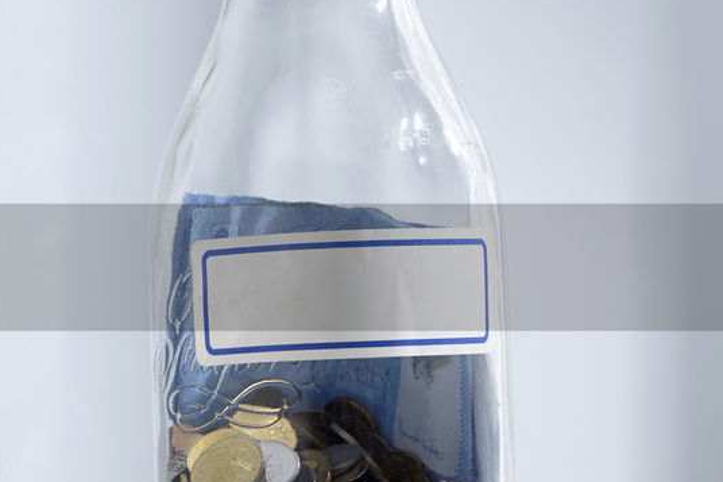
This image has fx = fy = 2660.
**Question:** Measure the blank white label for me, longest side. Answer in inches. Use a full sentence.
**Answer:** Measured end to end, the blank white label is approximately 3.3in.

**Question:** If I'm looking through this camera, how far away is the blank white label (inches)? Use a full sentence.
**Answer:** The camera is separated from the blank white label by 29.7in.

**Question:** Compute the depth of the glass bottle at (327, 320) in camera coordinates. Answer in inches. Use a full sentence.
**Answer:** The z-distance from the camera to the glass bottle at (327, 320) is 29.7in.

